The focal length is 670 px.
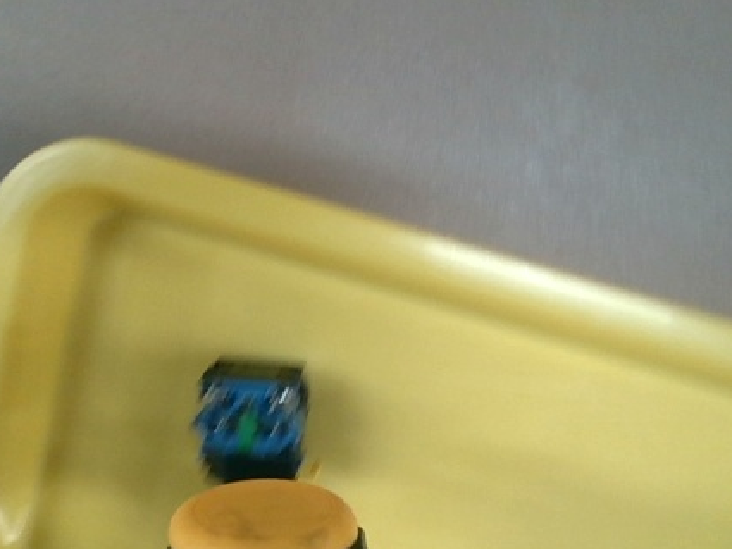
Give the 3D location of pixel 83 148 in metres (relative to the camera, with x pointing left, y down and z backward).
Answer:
(0.086, -0.038, -0.200)

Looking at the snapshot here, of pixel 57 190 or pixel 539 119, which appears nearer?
pixel 57 190

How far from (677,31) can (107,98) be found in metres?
0.188

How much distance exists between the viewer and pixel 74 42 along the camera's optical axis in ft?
0.735

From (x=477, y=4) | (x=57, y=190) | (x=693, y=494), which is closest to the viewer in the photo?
(x=57, y=190)

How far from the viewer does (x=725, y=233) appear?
0.233 m

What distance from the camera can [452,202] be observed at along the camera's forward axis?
231 mm

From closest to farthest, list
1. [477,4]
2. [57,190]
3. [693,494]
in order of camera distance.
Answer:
[57,190], [477,4], [693,494]

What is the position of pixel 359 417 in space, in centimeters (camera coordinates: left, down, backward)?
(0.3, 5.2, -23.9)

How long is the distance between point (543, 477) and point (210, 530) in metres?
0.152

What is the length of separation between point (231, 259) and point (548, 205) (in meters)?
0.110

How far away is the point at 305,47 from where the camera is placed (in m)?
0.225

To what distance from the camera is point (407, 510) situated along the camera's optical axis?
0.244 metres

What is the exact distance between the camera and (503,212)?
232mm

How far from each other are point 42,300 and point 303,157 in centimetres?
10.2

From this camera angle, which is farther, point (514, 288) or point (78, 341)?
point (78, 341)

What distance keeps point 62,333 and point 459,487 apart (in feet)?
0.511

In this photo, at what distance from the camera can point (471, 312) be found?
233 millimetres

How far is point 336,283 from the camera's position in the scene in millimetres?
233

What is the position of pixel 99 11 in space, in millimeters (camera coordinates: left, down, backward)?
(90, -88, -223)

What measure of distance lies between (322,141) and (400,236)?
4.8 cm

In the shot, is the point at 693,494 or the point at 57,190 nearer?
the point at 57,190

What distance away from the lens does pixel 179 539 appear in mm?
128
